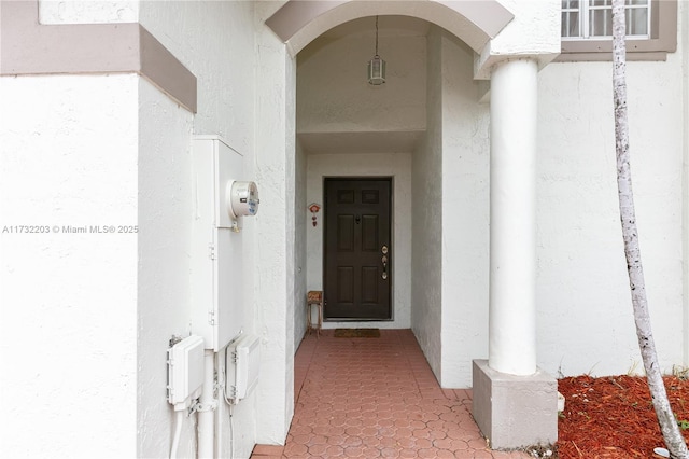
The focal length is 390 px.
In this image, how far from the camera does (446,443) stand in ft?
9.39

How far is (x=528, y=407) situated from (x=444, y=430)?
0.67 m

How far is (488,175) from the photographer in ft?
12.7

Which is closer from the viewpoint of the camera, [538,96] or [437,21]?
[437,21]

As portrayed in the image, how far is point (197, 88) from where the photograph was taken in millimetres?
2014

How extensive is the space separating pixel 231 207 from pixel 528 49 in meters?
2.30

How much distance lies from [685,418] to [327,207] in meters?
4.53

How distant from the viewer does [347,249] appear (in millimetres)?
6051

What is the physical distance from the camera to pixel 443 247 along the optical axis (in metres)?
3.89

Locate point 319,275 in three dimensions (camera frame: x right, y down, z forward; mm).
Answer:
(-382, 691, 5938)

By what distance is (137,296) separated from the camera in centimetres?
149

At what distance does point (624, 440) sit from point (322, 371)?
264 centimetres

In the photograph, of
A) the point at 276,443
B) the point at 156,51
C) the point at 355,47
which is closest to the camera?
the point at 156,51

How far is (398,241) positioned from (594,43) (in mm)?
3287

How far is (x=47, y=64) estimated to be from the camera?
4.85ft

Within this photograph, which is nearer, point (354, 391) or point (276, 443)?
point (276, 443)

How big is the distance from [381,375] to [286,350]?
155 centimetres

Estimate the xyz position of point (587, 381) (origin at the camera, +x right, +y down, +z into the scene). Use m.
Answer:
(2.32, 1.46, 3.76)

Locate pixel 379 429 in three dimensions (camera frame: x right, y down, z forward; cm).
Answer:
(27, 155, 305)

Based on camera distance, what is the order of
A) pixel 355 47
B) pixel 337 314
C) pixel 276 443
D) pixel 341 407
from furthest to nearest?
pixel 337 314 > pixel 355 47 > pixel 341 407 > pixel 276 443

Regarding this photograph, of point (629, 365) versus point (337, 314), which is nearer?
point (629, 365)

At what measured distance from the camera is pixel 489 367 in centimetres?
298

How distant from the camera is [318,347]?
5.02 m
